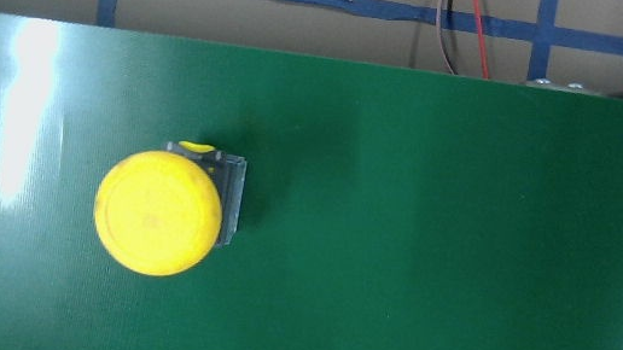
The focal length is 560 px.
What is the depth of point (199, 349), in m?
0.245
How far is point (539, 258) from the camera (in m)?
0.243
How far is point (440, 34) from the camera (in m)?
0.296
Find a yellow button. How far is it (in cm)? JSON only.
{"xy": [158, 206], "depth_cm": 18.7}
